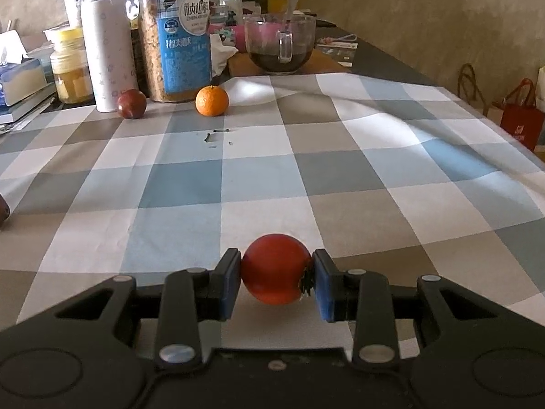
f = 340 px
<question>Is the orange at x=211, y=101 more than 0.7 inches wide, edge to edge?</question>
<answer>Yep.</answer>
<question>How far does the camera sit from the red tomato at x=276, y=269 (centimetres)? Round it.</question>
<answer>The red tomato at x=276, y=269 sits about 13 centimetres away.</answer>
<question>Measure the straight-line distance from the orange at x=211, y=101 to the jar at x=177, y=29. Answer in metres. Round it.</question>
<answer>roughly 0.10 metres</answer>
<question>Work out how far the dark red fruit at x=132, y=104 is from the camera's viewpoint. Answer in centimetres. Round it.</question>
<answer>The dark red fruit at x=132, y=104 sits about 37 centimetres away.</answer>
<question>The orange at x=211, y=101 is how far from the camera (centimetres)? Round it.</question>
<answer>37 centimetres, roughly.</answer>
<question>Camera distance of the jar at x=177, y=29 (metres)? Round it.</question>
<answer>The depth is 0.37 metres.</answer>
